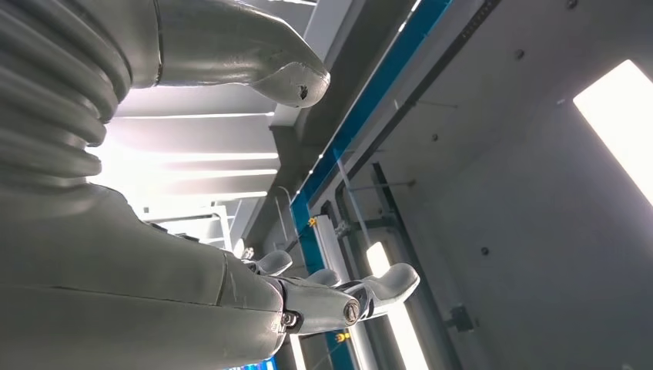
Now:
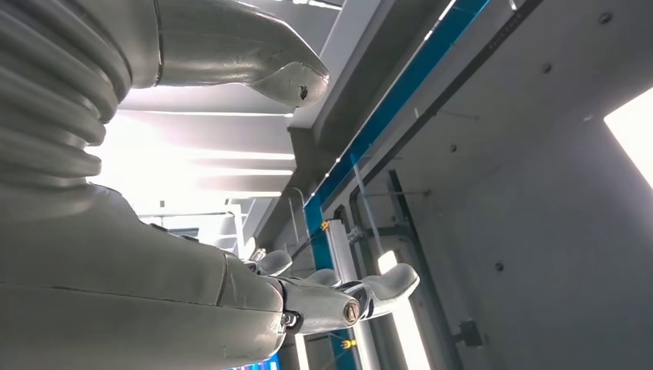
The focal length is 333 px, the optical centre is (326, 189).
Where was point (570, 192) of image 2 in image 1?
[547, 174]
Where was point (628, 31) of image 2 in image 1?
[593, 16]
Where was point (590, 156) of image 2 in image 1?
[564, 137]
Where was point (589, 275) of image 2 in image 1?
[569, 253]
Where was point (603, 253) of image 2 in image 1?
[581, 231]
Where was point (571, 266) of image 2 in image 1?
[553, 245]
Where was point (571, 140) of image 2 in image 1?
[546, 123]
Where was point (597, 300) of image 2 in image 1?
[578, 276]
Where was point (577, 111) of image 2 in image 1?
[550, 95]
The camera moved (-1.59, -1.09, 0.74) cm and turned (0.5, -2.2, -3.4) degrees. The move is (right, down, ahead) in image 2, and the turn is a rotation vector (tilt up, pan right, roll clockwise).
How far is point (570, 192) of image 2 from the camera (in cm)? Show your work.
Match in image 1: (547, 174)
Lens distortion: small
Corrected for the turn = (547, 174) rotated by (-0.5, 2.2, 3.4) degrees = (566, 190)
Shift in x = 566 - 570 = -4 px, too small to triangulate
Estimated depth ≈ 221.3 cm
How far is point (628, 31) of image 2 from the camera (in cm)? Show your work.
Match in image 1: (593, 16)
Lens distortion: small
Corrected for the turn = (593, 16) rotated by (-0.5, 2.2, 3.4) degrees = (624, 31)
Shift in x = 624 - 628 = -4 px, too small to triangulate
Estimated depth ≈ 199.5 cm
